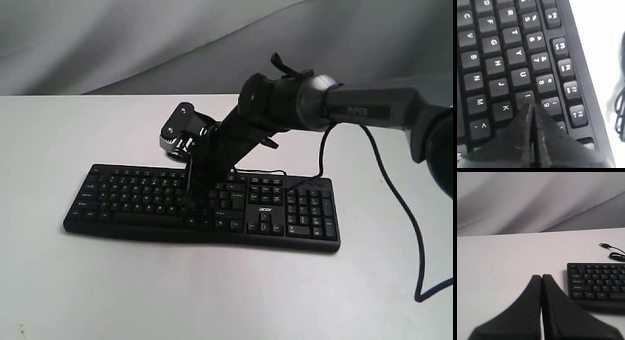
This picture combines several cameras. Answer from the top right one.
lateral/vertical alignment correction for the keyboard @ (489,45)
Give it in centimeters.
3.6 left; 4.7 up
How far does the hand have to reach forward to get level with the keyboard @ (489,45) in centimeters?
4.6
